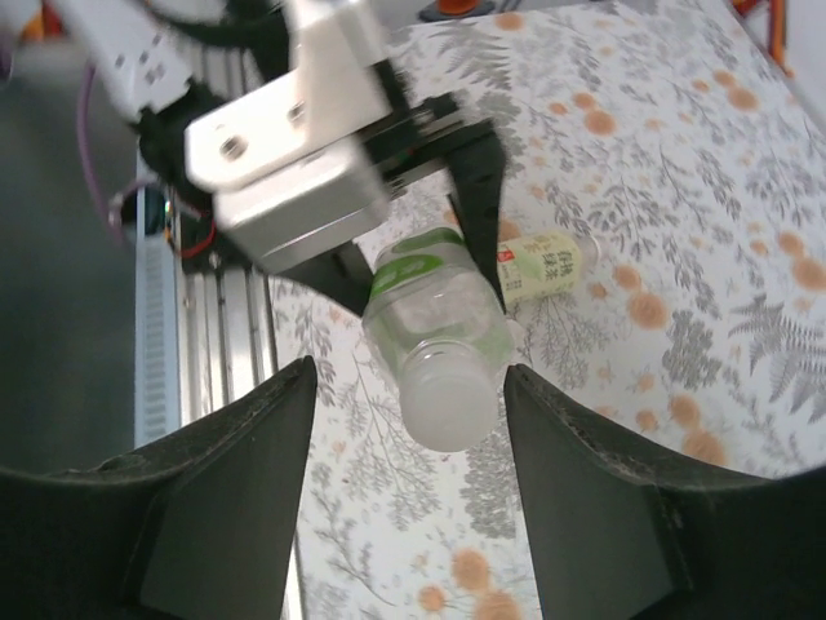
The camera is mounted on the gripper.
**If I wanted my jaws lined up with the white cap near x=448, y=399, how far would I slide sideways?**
Right 1.3 cm

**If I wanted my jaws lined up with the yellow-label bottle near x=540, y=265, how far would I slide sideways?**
Right 11.9 cm

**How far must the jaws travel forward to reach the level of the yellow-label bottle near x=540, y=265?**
Approx. 26.2 cm

